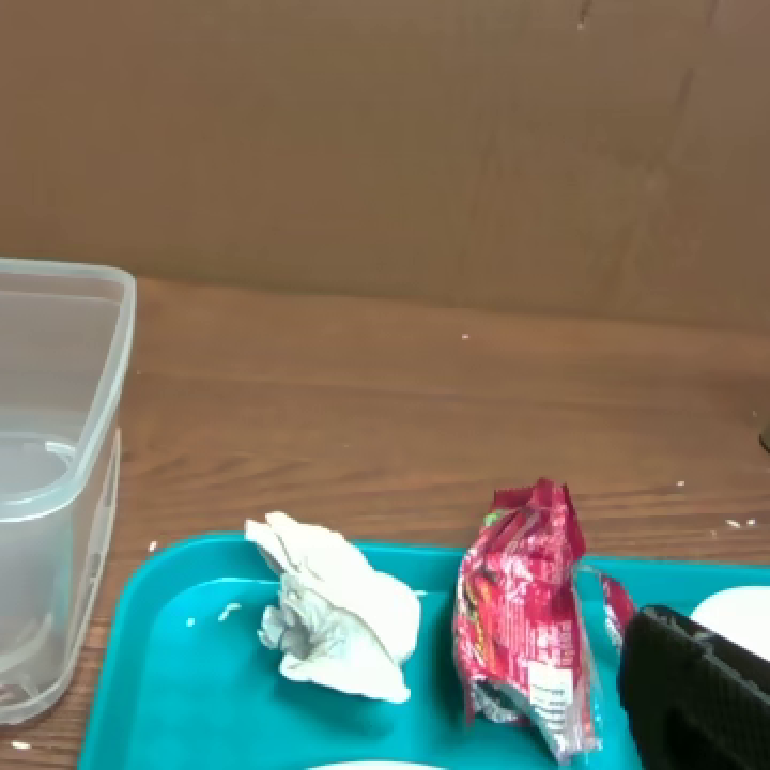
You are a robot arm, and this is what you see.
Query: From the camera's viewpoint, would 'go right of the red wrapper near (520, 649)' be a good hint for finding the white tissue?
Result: no
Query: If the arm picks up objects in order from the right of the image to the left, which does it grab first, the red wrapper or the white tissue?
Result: the red wrapper
